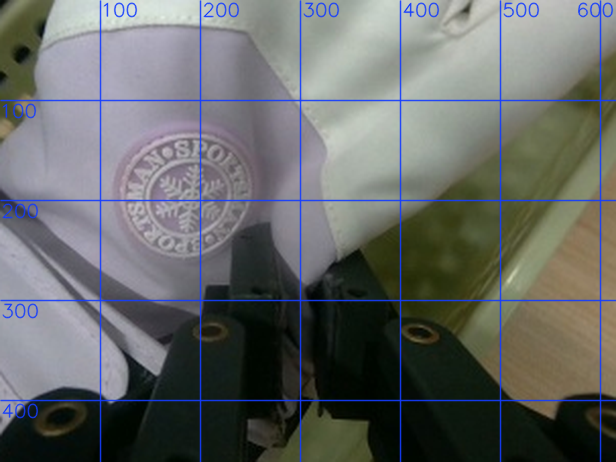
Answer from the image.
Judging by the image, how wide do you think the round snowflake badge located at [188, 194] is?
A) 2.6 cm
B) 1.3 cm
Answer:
A
